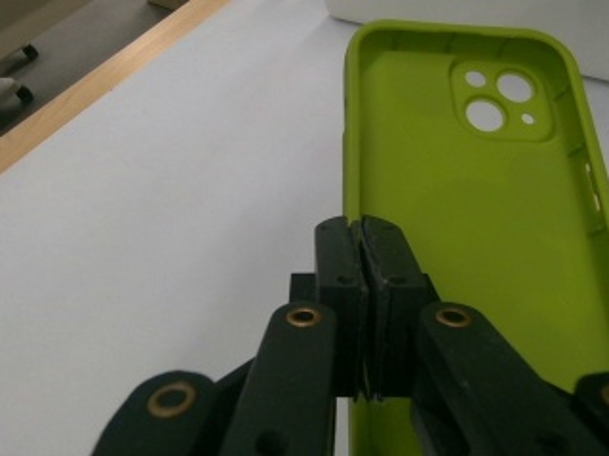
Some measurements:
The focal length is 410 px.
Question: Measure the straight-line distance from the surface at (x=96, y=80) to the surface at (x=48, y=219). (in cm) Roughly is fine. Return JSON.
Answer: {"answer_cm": 21}

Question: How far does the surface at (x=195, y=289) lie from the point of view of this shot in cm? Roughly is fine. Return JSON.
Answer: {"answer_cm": 25}

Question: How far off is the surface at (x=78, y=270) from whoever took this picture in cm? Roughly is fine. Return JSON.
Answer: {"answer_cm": 28}

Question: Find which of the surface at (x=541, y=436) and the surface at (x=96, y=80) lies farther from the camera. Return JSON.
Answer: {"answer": "surface at (x=96, y=80)"}

